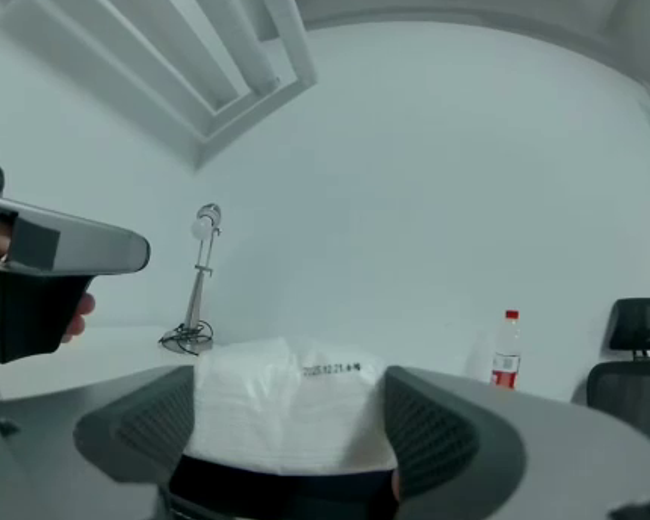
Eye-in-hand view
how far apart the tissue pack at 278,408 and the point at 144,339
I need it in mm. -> 730 millimeters
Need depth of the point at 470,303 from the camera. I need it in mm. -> 620 millimeters
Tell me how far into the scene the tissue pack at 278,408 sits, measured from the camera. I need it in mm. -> 78 millimeters
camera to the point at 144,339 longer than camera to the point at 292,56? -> Nope
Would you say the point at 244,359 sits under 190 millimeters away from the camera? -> Yep
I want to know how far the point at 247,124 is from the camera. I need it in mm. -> 907 millimeters
